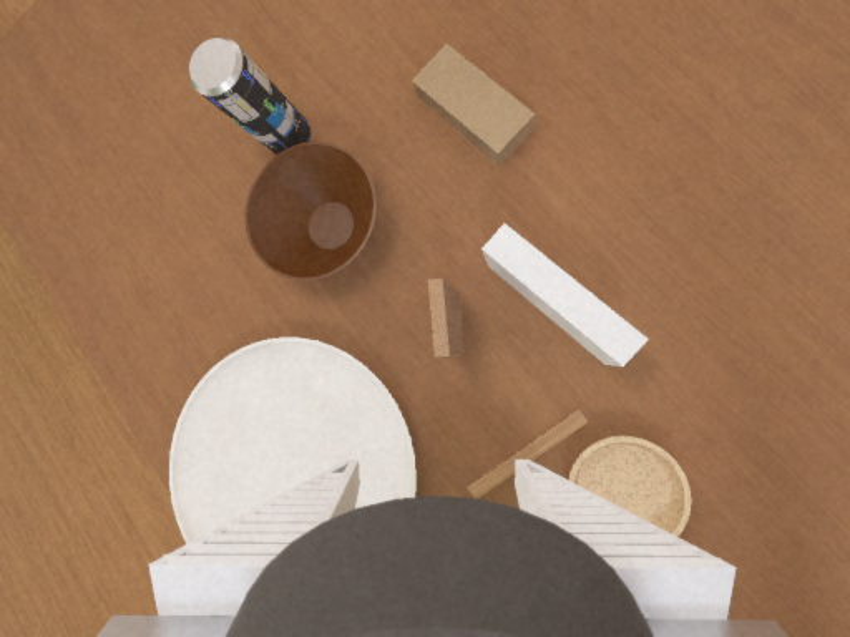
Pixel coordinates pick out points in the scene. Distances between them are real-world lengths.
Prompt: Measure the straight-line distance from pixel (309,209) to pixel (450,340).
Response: 9.3 inches

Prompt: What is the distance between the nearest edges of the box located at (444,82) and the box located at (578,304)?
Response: 3.3 inches

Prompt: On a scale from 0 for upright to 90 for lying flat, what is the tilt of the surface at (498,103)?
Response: 90°

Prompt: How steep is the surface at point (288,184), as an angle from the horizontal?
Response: 52°

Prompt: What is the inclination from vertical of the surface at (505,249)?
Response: 90°

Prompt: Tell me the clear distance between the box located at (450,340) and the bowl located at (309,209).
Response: 3.2 inches

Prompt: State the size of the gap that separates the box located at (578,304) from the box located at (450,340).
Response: 1.6 inches

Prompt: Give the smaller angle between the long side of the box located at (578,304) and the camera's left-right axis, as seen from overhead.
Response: 42°

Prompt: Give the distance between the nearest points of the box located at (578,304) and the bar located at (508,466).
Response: 1.9 inches

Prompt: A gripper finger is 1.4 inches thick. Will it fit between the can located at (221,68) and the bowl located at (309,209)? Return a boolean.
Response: False

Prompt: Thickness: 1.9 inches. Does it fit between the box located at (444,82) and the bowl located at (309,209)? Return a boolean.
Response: True

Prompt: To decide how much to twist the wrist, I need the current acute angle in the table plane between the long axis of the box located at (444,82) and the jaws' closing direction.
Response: 45°

